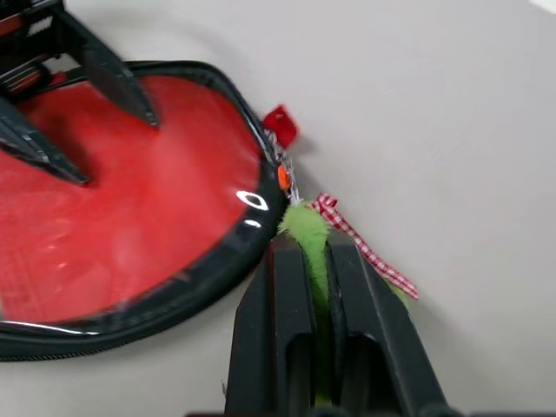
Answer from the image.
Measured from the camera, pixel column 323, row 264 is 77 mm away.
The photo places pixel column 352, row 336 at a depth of 60 mm.
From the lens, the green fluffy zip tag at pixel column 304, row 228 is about 91 mm away.
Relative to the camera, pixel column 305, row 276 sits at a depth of 70 mm.
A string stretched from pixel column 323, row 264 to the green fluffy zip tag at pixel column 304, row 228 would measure 16 mm.
